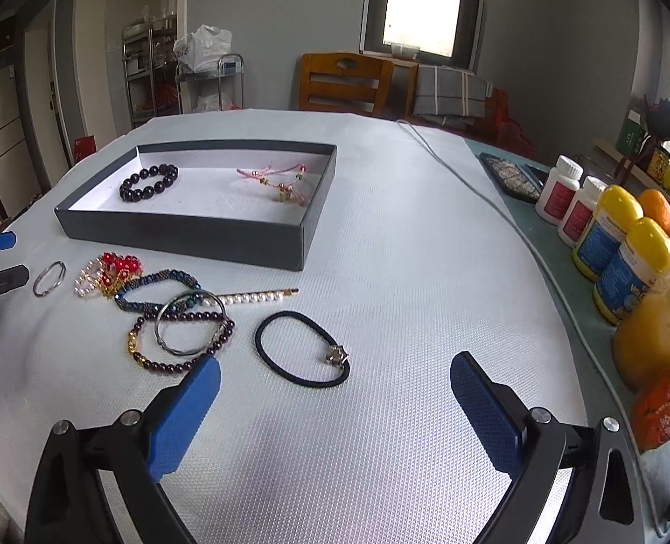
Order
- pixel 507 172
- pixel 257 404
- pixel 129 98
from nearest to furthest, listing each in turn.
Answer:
pixel 257 404 < pixel 507 172 < pixel 129 98

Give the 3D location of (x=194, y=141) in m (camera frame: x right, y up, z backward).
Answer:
(-0.181, 0.170, -0.314)

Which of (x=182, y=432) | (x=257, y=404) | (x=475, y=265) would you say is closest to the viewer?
(x=182, y=432)

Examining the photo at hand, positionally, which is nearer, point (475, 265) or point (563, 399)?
point (563, 399)

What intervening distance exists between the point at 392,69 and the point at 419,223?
41.11 inches

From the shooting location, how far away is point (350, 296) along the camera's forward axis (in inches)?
7.90

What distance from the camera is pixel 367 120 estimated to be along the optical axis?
1.801ft

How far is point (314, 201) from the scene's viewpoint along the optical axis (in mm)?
211

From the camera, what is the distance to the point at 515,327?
0.189 metres

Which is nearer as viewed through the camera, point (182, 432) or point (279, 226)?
point (182, 432)

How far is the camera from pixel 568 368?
0.528 ft

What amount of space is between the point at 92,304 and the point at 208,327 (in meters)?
0.115

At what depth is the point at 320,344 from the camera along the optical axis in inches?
6.71

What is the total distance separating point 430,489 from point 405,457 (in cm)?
2.4

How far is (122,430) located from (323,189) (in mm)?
238

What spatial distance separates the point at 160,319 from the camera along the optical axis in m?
0.164

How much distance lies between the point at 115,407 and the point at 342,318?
16.0 centimetres

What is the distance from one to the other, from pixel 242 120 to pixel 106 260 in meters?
0.456

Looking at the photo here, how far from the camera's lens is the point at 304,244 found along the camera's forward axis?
20.1cm

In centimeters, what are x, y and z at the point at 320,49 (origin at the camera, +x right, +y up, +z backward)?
(-6.2, 102.6, -103.0)

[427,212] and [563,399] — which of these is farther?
[427,212]

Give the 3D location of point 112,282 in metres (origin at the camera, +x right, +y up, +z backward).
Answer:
(-0.179, -0.007, -0.180)

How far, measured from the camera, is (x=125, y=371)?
5.44 inches
